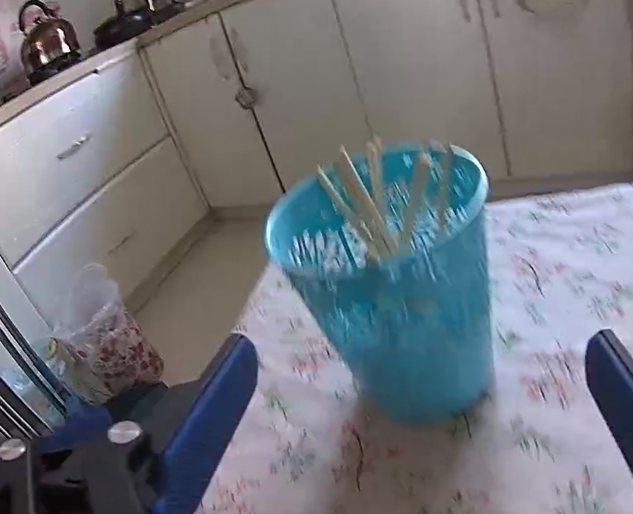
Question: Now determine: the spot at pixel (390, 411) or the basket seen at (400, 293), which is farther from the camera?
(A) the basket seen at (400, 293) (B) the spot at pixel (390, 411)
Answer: B

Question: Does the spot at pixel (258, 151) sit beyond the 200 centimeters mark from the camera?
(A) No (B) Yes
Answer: A

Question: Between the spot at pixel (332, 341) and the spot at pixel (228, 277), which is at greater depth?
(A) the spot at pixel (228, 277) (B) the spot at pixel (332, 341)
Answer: A

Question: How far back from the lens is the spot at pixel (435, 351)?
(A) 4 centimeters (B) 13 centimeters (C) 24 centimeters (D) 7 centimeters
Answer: C

